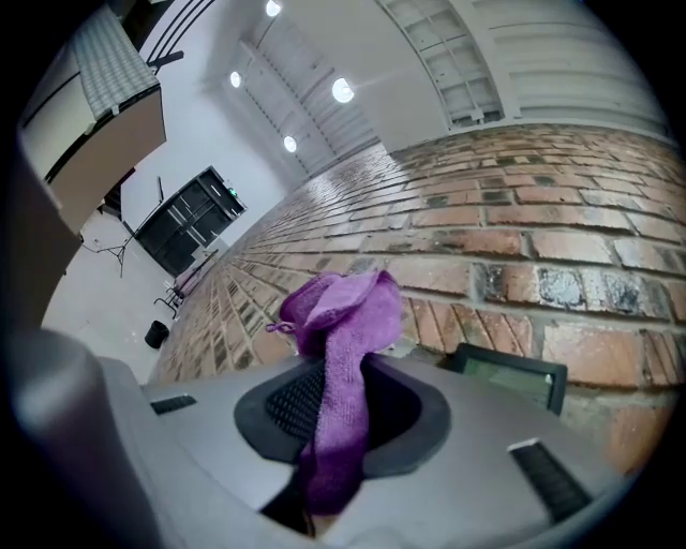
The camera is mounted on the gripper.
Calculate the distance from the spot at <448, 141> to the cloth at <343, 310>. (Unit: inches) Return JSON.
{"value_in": 35.4}
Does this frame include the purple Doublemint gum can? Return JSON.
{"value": false}
